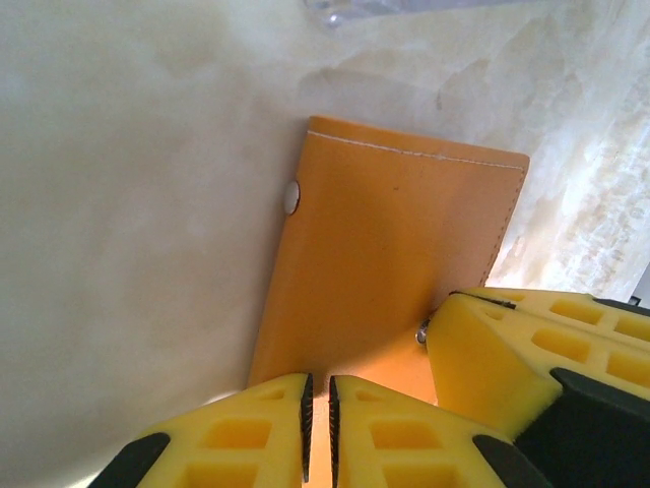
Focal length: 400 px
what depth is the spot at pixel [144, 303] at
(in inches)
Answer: Approximately 2.8 inches
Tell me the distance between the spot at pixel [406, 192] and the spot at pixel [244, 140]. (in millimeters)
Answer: Approximately 34 millimeters
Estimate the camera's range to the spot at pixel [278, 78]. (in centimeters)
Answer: Approximately 7.1 centimeters
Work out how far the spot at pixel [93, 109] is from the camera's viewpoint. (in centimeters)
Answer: Approximately 5.5 centimeters
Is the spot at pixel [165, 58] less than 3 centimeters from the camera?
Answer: Nope
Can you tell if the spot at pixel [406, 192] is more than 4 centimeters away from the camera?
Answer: Yep
